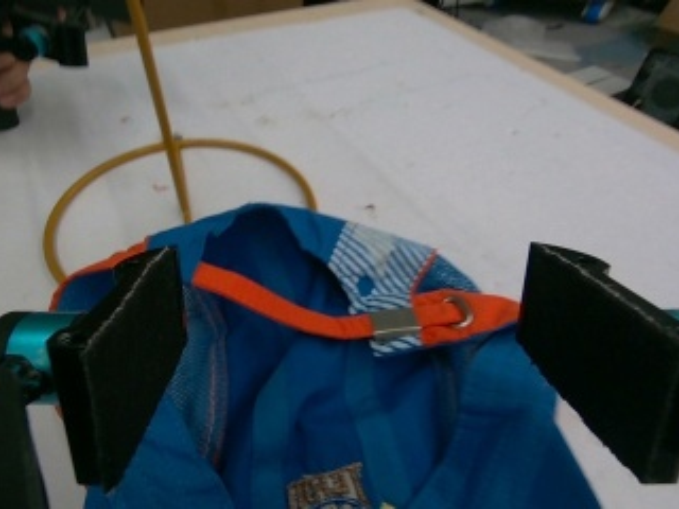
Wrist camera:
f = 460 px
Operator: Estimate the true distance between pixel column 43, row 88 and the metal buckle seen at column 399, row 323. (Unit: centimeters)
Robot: 38.0 centimeters
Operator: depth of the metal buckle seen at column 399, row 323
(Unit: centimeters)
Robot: 19.9 centimeters
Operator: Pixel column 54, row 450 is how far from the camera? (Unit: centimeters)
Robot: 17.6 centimeters
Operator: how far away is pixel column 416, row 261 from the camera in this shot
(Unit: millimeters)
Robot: 225 millimeters
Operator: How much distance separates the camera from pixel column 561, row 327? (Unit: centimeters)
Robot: 9.1 centimeters
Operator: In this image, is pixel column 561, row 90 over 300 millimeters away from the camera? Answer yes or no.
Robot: yes
